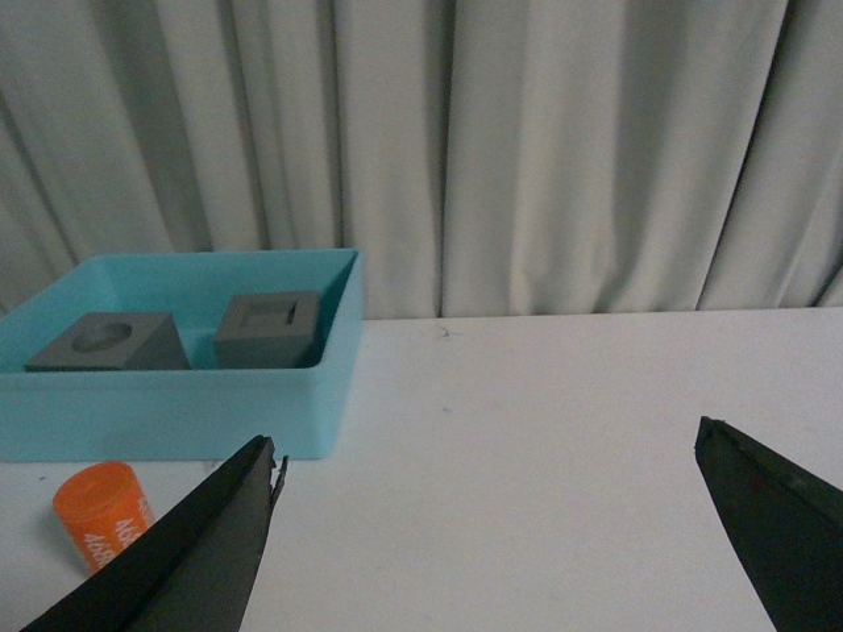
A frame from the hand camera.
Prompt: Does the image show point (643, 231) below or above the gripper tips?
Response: above

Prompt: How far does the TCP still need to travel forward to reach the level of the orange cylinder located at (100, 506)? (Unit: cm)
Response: 15.1 centimetres

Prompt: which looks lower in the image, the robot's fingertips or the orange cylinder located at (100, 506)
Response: the orange cylinder located at (100, 506)

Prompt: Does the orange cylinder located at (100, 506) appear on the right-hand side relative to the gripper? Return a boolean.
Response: false

